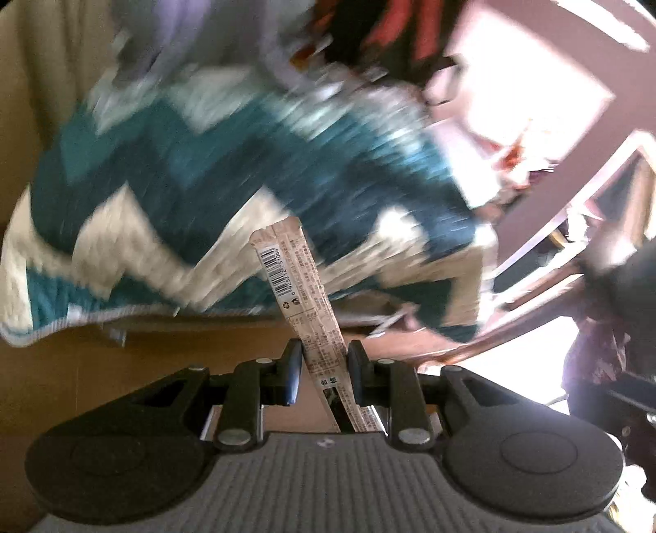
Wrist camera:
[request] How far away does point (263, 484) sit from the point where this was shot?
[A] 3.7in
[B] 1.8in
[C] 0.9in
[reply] [B] 1.8in
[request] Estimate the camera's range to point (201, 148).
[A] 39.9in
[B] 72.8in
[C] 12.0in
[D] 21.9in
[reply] [C] 12.0in
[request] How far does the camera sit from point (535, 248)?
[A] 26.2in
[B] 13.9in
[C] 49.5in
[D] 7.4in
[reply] [A] 26.2in
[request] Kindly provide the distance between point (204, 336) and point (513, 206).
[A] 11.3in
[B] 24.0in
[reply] [B] 24.0in
